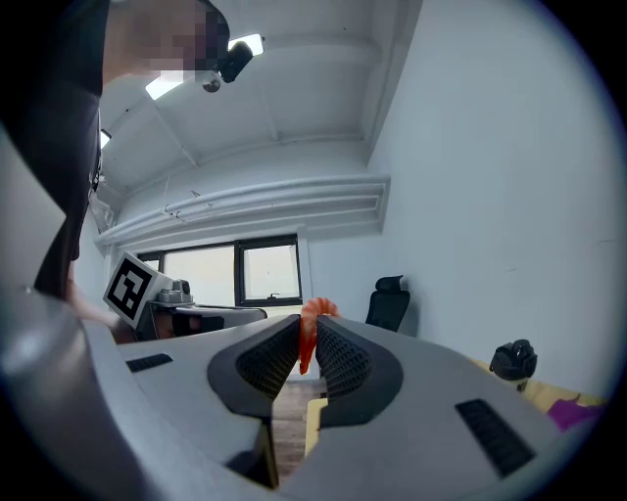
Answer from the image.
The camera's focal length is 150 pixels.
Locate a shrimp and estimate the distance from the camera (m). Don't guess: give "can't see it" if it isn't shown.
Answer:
(312, 316), 0.11 m
